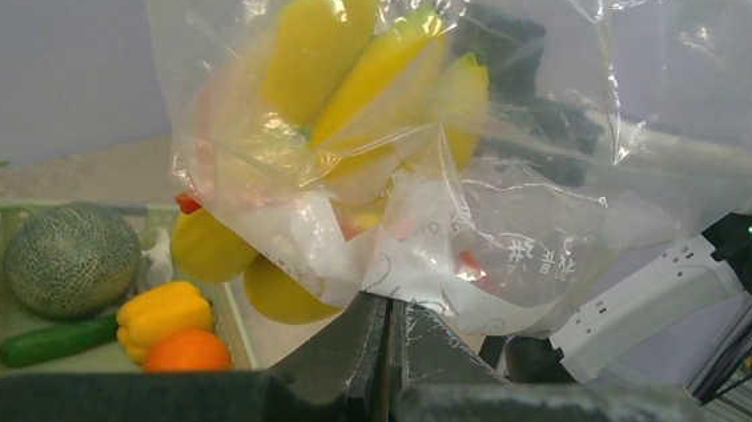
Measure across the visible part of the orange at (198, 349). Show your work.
True size ≈ 6.9 cm
Opposite edges: (149, 351), (226, 348)
Size in pixels = √((226 - 149)² + (351 - 348)²) = 77 px
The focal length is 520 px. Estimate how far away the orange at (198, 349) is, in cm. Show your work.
Distance = focal length × true size / size in pixels = 520 × 6.9 / 77 = 46.6 cm
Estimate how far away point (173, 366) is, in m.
0.47
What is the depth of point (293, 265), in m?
0.14
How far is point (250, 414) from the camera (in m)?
0.03
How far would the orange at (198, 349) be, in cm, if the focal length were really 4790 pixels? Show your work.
Distance = focal length × true size / size in pixels = 4790 × 6.9 / 77 = 429.2 cm
